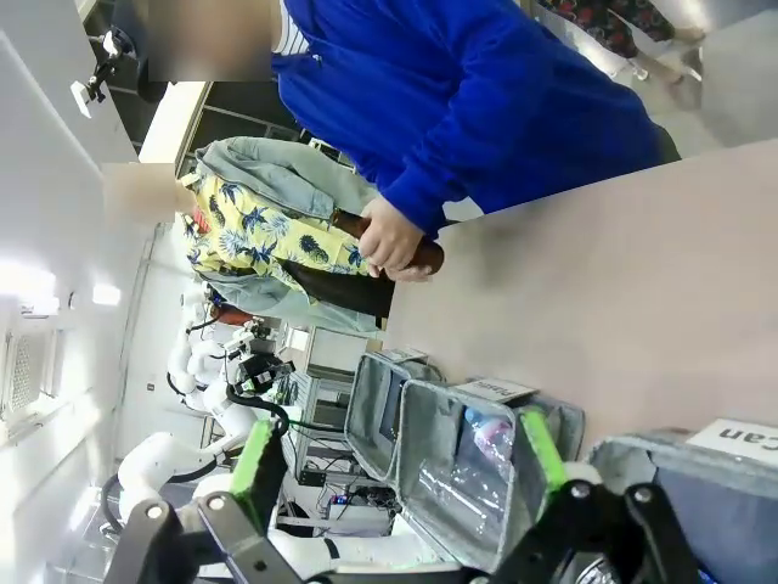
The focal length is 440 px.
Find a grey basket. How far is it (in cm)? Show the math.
Position in the image: (368, 438)
Endpoints: (360, 463), (407, 354)
Apparent size = sqrt((407 - 360)^2 + (463 - 354)^2) = 119 px
Real size ≈ 25.8 cm
Distance = focal length * real size / apparent size = 440 * 25.8 / 119 = 95.4 cm
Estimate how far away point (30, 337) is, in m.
2.226
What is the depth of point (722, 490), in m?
0.294
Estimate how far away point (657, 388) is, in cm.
40.8
